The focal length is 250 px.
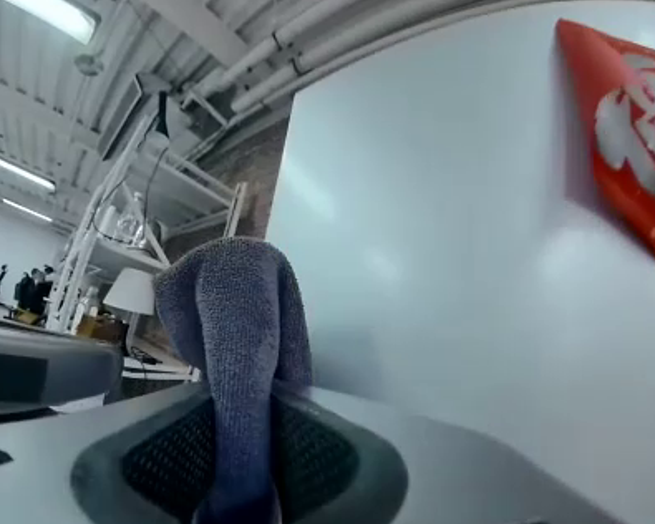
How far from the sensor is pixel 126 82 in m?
1.300

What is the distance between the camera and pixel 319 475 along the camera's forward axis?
71mm

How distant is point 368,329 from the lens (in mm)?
135

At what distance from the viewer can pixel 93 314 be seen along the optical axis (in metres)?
0.700

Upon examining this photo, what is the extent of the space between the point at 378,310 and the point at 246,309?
73mm

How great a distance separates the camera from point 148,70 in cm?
125.8

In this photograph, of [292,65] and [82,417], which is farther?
[292,65]

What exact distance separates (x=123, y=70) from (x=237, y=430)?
238.0cm

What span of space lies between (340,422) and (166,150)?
1120 millimetres

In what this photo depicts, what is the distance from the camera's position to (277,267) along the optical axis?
104 millimetres

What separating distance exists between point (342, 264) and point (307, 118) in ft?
0.514

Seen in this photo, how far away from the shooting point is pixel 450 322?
11.8cm

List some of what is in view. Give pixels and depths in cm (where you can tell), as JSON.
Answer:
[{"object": "cloth", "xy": [236, 393], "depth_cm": 7.9}, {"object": "fridge", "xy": [498, 294]}]

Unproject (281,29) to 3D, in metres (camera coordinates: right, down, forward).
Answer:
(-0.130, -1.045, 0.884)

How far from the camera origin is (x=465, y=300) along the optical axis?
118mm

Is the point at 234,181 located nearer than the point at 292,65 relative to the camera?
No

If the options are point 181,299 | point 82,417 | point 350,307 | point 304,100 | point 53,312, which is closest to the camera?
point 82,417

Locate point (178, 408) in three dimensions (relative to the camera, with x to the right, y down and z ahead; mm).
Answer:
(-47, 51, 67)
